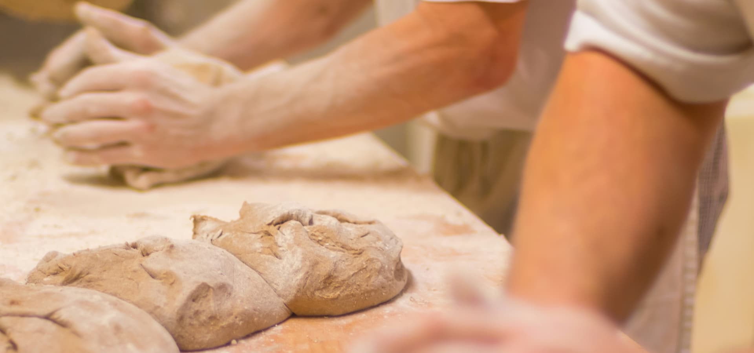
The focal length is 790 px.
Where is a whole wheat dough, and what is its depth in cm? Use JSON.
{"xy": [174, 287], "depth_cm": 58.0}
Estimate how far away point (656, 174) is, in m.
0.515
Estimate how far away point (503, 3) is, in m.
0.782
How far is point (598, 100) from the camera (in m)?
0.526
